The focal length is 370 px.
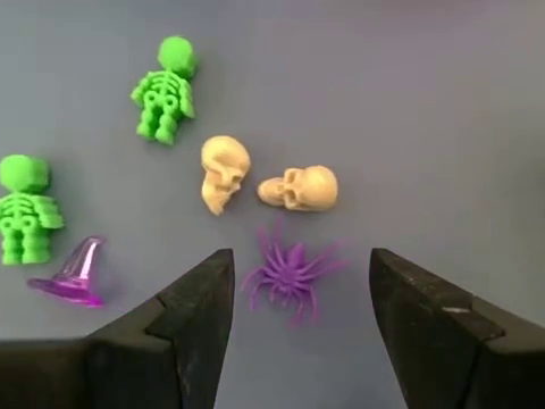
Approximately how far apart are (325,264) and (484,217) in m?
0.055

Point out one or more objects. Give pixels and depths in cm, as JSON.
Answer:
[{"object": "purple spider", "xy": [290, 273], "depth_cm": 11.8}, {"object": "purple witch hat", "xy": [70, 278], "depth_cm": 11.8}]

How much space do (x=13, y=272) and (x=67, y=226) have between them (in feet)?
0.077

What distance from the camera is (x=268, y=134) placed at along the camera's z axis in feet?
0.413

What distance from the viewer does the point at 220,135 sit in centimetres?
12.6

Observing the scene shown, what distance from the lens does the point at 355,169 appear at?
12.4cm

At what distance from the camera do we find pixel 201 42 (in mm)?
129

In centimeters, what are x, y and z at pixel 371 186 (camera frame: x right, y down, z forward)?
(3.3, -0.6, 12.4)

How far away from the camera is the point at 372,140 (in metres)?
0.125

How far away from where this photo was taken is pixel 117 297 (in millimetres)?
121

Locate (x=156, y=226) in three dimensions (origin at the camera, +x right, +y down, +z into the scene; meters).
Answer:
(-0.039, 0.007, 0.123)

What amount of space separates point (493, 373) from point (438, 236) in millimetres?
68

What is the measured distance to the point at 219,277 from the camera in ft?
0.266

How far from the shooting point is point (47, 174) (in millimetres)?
122

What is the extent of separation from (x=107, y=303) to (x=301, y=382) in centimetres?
6.8
